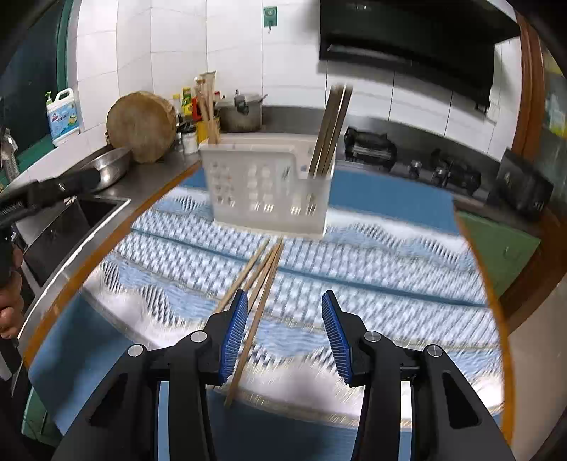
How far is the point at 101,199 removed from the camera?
512mm

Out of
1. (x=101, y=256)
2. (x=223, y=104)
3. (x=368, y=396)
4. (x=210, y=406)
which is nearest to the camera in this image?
(x=368, y=396)

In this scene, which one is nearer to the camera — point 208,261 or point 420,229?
point 208,261

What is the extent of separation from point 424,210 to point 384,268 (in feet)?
0.721

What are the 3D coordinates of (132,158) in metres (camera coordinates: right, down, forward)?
(-0.628, -0.346, 0.705)

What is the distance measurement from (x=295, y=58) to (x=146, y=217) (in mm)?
990

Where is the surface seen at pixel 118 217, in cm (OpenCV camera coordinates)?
(-41.1, -5.8, 43.1)

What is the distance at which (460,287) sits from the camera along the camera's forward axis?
0.830 ft

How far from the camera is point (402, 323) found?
0.228 meters

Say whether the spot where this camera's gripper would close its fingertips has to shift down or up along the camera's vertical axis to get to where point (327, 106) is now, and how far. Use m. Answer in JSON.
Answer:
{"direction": "up", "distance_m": 0.162}

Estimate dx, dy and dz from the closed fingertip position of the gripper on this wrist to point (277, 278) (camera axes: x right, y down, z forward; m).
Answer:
(-0.008, 0.013, 0.158)

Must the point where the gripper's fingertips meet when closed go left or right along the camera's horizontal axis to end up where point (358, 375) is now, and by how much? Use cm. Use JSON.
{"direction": "right", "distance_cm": 2.4}

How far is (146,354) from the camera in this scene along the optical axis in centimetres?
6.3

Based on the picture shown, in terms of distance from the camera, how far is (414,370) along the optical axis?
0.198 feet

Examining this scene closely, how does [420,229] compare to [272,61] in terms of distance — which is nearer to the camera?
[420,229]

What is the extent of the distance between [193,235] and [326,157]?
245mm

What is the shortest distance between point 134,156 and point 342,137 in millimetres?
919

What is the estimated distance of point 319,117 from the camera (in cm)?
95.3

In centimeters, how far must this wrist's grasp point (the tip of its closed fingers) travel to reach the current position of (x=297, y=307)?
13.4

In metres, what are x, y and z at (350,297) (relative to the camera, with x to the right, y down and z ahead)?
(0.086, 0.072, 0.262)

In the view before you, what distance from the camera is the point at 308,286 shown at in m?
0.277

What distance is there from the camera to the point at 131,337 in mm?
210

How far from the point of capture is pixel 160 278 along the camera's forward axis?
0.283 metres

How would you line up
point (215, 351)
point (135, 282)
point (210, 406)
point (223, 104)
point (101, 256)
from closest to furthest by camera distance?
1. point (215, 351)
2. point (210, 406)
3. point (135, 282)
4. point (101, 256)
5. point (223, 104)

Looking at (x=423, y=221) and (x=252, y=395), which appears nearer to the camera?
(x=252, y=395)

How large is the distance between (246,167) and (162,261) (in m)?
0.195

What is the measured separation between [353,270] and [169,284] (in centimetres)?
25.9
